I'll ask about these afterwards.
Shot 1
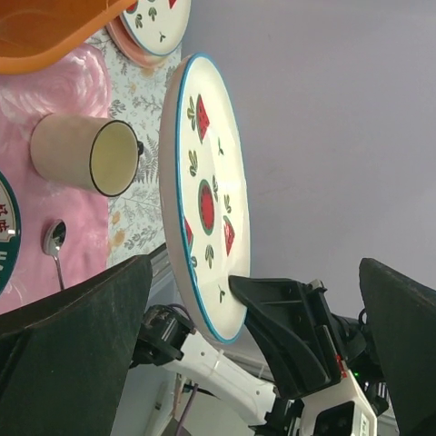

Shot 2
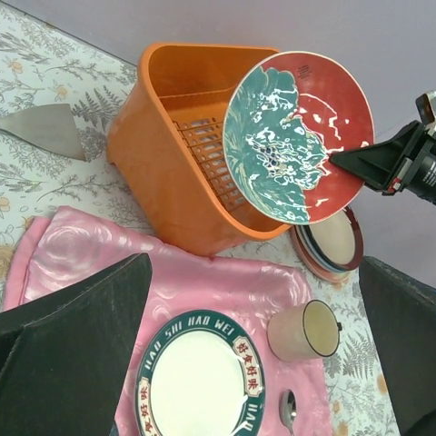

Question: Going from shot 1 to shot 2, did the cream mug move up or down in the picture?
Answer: down

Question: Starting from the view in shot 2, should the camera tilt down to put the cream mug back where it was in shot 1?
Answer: yes

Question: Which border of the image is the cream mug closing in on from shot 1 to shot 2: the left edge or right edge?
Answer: right edge

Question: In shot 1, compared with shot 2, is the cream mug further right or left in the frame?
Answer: left

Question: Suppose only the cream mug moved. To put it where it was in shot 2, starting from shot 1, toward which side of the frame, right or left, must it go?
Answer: right

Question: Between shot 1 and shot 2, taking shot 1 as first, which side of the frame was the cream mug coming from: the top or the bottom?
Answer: the top

